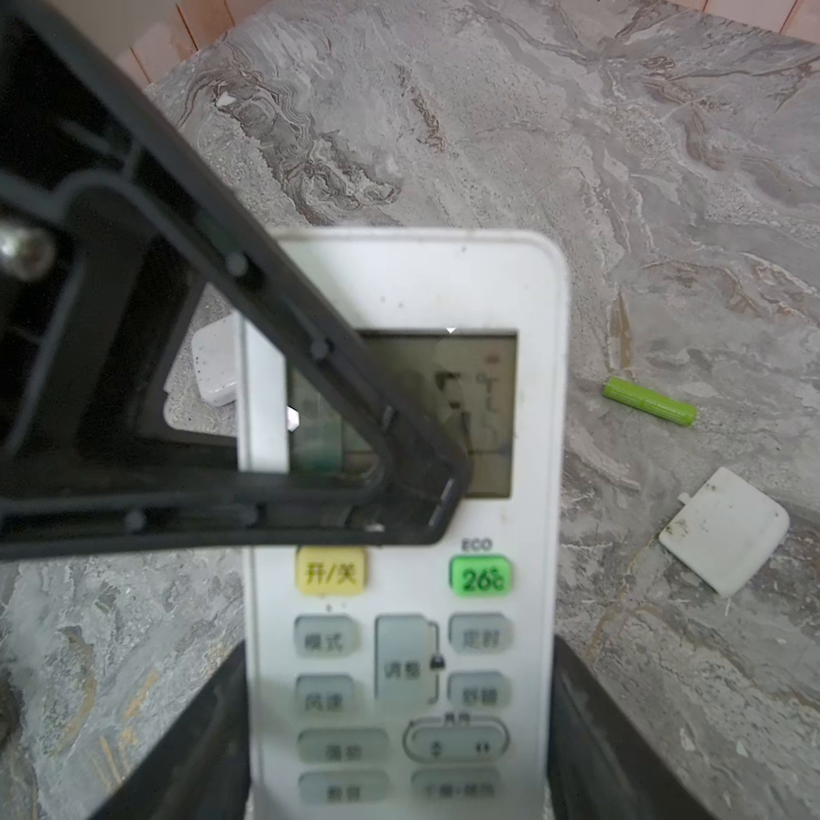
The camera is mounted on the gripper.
Suppose the wrist-camera picture is spun 180 degrees. Of the green battery at (637, 397) or the white remote control, which ends up closer to the image's top? -> The white remote control.
If a radar at the camera scanned the scene, which of the white remote control or the green battery at (637, 397) would give the shorter echo delay? -> The white remote control.
If each half of the frame held a separate inventory, which half's inventory, right or left, would contain the green battery at (637, 397)? -> Right.
Using a depth slice that isolates whichever of the white remote control and the green battery at (637, 397) is nearer, would the slice exclude the green battery at (637, 397)? -> Yes.
Rotate the picture 90 degrees clockwise. Does the white remote control end up above or below the green battery at (637, 397)? -> Above.
With y measured upward from the image's bottom edge, which of the white remote control or the green battery at (637, 397) comes first when sorting by y ascending? -> The white remote control.
